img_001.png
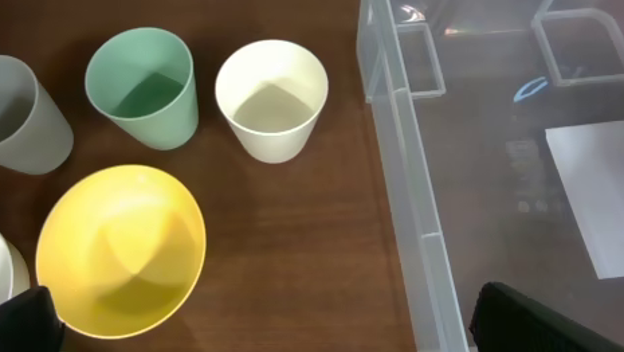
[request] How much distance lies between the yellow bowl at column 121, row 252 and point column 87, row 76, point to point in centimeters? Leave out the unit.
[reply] 13.8
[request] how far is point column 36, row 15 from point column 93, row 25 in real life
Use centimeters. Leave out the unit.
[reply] 6.2
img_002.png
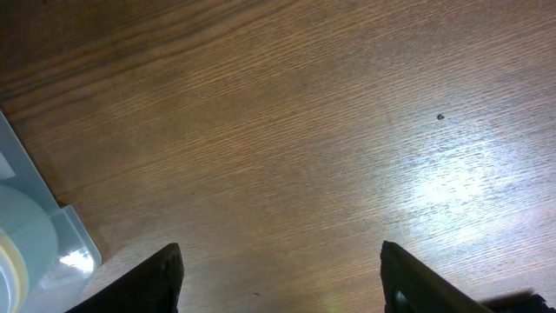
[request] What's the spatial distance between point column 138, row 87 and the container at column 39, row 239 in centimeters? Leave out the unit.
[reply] 13.7
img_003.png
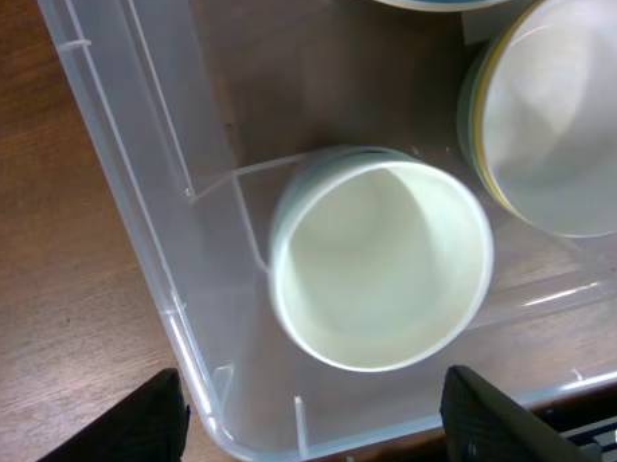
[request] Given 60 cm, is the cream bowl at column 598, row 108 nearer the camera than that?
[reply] Yep.
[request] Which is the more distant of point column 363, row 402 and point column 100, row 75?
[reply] point column 363, row 402
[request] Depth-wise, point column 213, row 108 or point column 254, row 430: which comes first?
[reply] point column 213, row 108
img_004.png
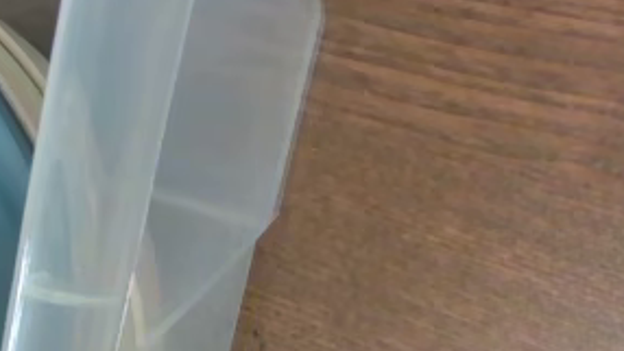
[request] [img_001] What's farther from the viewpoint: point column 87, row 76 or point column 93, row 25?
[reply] point column 93, row 25
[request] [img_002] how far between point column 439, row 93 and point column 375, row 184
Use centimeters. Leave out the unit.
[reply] 8.7
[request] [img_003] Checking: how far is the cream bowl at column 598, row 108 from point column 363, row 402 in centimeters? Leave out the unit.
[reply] 24.6
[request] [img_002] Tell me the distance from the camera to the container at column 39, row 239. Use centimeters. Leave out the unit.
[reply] 21.1
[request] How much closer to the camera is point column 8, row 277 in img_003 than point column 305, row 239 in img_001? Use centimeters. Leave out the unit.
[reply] 7.8
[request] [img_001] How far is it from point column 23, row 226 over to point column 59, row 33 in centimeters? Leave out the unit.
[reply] 19.4
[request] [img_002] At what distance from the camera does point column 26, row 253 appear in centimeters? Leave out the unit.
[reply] 20.1
